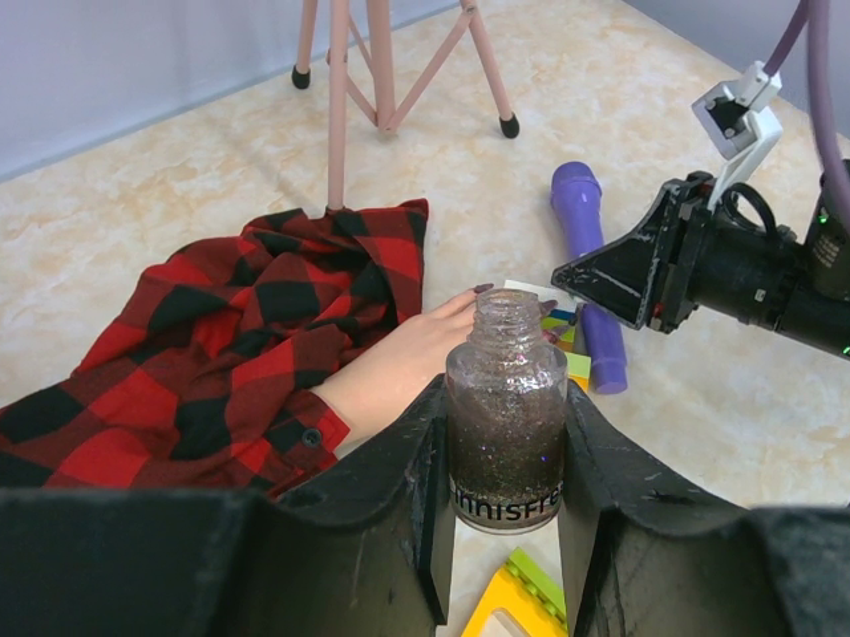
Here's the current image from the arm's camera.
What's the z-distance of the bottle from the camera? 10.4 cm
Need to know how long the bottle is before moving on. 4.8 cm
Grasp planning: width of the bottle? 2.2 cm
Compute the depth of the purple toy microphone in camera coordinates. 53.5 cm
